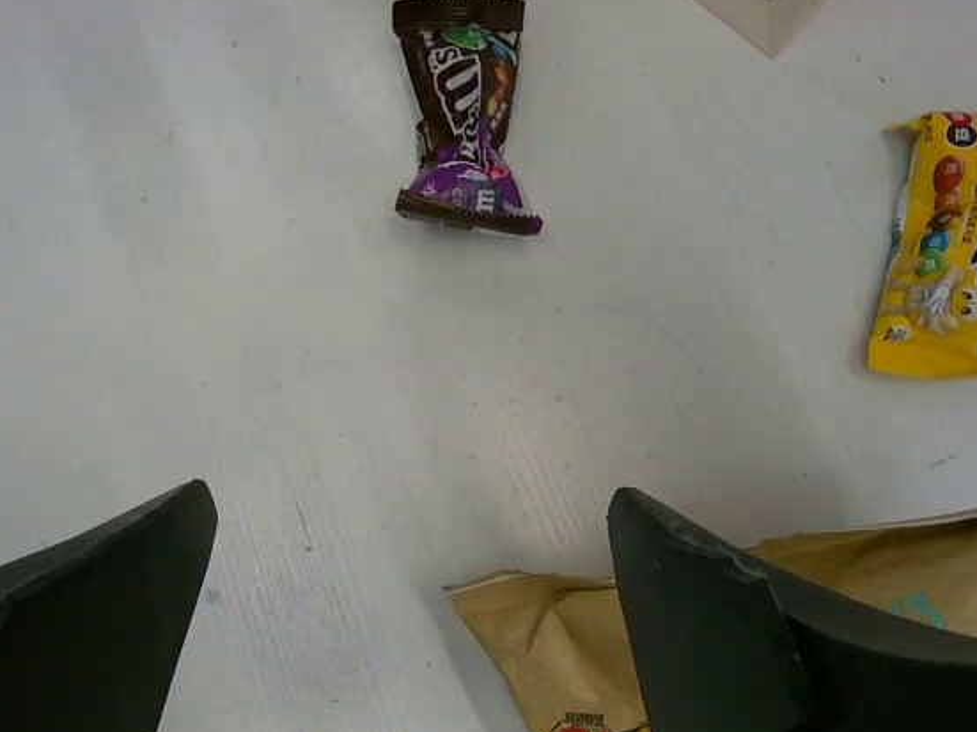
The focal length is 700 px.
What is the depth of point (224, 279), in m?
0.327
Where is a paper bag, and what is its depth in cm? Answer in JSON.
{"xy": [550, 630], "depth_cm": 26.1}
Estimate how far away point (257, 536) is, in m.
0.313
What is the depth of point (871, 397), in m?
0.311
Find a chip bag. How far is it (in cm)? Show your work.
Location: (940, 323)
Edge pixels: (937, 114), (937, 376)
Apparent size = 376 − 114 = 262 px
Real size ≈ 11.4 cm
Distance from the camera = focal length × real size ÷ apparent size = 700 × 11.4 ÷ 262 = 30.5 cm
